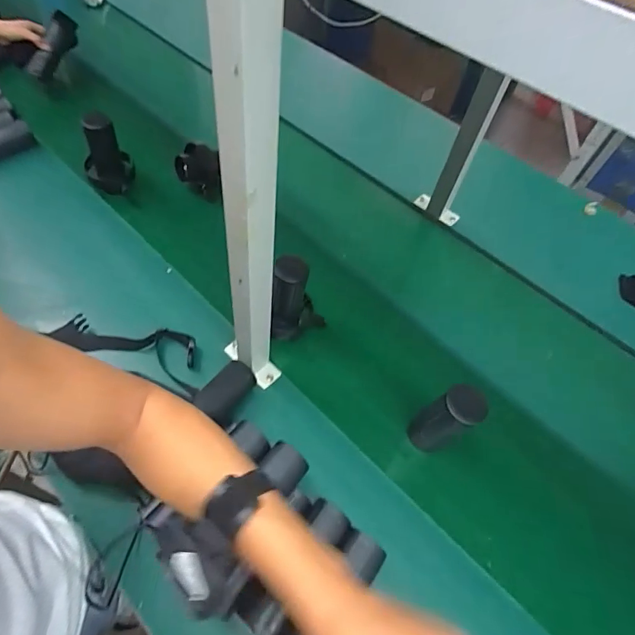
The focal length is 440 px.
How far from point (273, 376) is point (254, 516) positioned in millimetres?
391

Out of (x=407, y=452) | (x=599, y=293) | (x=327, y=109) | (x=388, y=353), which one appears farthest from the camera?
(x=327, y=109)

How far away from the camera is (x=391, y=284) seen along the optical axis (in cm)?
100.3

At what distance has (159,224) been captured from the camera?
88.2cm

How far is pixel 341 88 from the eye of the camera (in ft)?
4.294

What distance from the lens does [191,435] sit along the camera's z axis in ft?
1.163

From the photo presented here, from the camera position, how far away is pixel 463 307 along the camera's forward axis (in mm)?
973

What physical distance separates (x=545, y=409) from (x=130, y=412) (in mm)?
804

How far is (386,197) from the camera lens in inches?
39.36

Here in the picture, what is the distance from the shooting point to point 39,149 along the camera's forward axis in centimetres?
91.5

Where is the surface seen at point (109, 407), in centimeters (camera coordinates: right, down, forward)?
(-15.9, 6.8, 32.7)

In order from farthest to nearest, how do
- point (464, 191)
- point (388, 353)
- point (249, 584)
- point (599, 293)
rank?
point (464, 191) > point (599, 293) > point (388, 353) > point (249, 584)

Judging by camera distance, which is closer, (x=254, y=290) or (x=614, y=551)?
(x=254, y=290)

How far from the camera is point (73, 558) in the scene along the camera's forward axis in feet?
1.525

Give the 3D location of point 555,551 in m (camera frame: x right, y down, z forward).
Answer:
(0.360, 0.355, 0.699)

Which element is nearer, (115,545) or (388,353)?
(115,545)

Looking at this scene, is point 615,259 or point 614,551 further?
point 615,259

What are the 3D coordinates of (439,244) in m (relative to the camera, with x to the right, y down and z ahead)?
(0.267, -0.164, 0.975)

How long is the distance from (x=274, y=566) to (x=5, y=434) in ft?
0.654

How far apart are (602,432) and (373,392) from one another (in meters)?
0.436

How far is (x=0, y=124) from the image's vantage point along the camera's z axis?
919 millimetres

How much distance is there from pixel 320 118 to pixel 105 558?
1289mm

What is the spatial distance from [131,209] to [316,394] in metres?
0.557
